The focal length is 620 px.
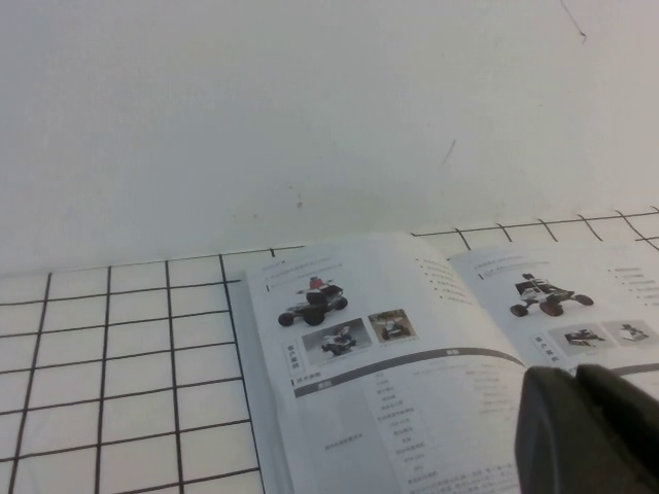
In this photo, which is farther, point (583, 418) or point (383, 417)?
point (383, 417)

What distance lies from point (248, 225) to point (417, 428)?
0.929 ft

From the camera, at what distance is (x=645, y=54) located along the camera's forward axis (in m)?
0.602

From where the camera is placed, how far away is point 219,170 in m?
0.558

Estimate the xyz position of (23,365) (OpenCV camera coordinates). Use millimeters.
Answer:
(-225, 82, 467)

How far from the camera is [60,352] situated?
48.1 centimetres

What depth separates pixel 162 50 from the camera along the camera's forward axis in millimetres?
482

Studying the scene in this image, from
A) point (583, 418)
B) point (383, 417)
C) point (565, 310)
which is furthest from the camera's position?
point (565, 310)

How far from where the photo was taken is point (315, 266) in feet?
1.826

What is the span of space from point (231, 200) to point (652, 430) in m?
0.516

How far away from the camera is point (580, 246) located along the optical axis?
0.646m

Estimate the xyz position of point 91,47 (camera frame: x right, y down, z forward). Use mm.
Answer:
(-174, -155, 466)

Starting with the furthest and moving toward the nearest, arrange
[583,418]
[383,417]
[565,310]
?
1. [565,310]
2. [383,417]
3. [583,418]

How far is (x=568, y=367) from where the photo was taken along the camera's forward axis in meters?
0.482

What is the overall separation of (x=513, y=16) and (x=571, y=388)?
516 mm

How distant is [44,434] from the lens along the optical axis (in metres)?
0.413

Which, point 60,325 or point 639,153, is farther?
point 639,153

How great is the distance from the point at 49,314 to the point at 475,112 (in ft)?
1.382

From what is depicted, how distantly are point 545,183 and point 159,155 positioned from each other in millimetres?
402

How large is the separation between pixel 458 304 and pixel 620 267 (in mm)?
209

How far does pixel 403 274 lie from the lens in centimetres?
53.7

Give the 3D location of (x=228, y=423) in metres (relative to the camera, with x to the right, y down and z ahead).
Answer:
(-0.067, 0.116, 0.429)

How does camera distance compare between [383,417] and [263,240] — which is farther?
[263,240]
